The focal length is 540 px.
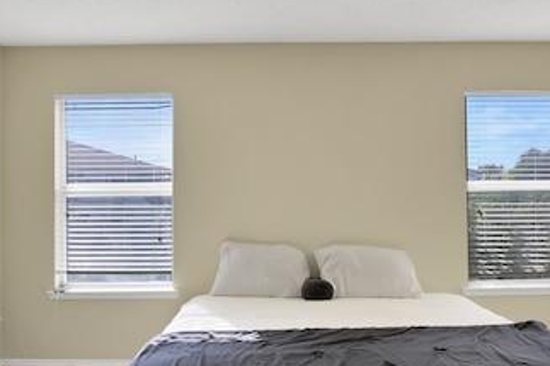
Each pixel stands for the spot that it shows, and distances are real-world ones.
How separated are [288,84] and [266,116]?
32 centimetres

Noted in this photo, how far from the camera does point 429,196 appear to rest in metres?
4.34

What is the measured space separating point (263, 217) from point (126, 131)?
52.0 inches

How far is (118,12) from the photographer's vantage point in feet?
12.1

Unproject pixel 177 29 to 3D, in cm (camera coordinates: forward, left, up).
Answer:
(405, 71, 112)

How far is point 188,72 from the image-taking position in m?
4.43

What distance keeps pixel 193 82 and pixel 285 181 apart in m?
1.09

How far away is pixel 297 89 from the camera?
4.40m

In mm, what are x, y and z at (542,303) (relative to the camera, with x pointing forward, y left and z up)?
(4253, -2156, -980)

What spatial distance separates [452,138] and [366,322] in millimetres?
2012

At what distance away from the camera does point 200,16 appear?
3775 mm

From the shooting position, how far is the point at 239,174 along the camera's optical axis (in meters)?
4.35

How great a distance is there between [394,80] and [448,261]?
1524 mm

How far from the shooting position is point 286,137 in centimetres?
437

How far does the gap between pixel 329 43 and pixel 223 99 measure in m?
0.96

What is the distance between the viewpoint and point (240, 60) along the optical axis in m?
4.42

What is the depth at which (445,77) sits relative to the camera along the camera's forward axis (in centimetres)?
441

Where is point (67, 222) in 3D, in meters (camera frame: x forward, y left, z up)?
(4.42, 1.70, -0.33)
